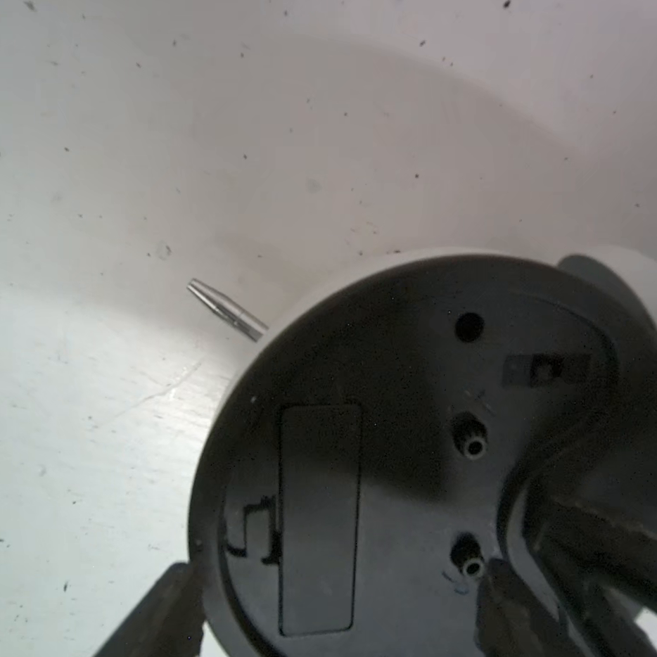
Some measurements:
the closed battery cover width across (m): 0.017
